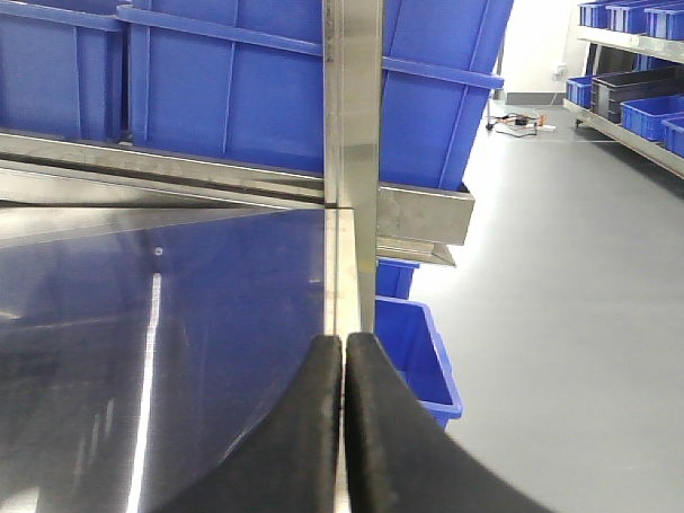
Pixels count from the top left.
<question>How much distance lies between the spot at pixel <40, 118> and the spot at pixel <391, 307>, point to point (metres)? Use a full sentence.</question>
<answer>The estimated distance from the spot at pixel <391, 307> to the spot at pixel <40, 118> is 0.820 m.</answer>
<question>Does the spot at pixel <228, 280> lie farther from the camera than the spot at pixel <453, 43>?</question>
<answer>No</answer>
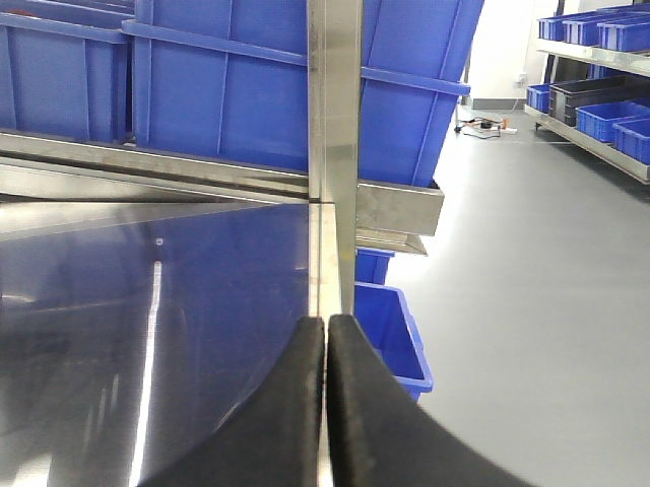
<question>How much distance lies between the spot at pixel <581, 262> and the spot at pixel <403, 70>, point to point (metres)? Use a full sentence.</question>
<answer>The estimated distance from the spot at pixel <403, 70> to the spot at pixel <581, 262> is 1.880 m.</answer>
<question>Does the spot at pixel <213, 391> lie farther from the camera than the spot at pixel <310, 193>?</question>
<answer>No</answer>
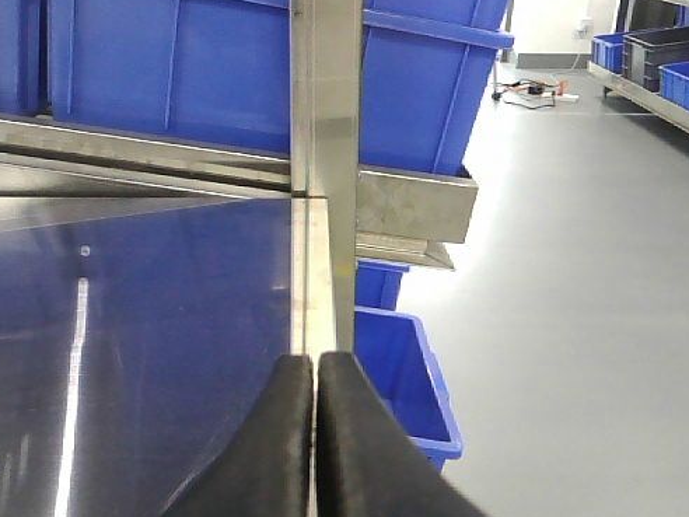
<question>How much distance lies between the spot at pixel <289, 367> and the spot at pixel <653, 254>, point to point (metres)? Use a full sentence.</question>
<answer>The estimated distance from the spot at pixel <653, 254> to the spot at pixel <289, 367> is 2.564 m.</answer>
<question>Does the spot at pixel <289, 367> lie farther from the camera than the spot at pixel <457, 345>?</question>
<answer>No</answer>
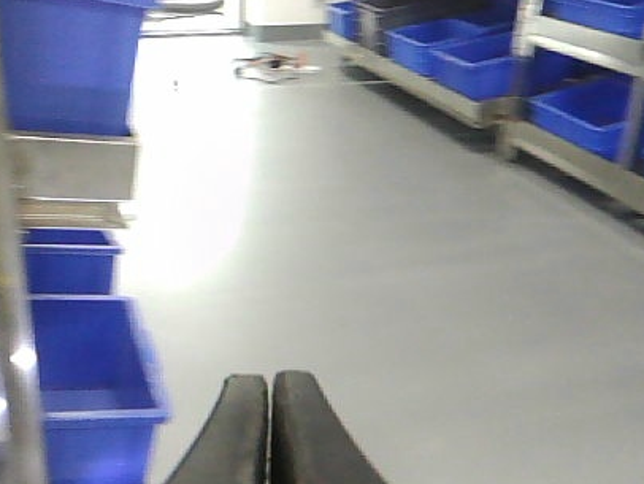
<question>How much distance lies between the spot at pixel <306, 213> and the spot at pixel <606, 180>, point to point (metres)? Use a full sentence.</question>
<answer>The estimated distance from the spot at pixel <606, 180> to the spot at pixel <306, 213> is 1.004 m.</answer>
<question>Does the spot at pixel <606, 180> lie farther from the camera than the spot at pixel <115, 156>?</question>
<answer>Yes</answer>
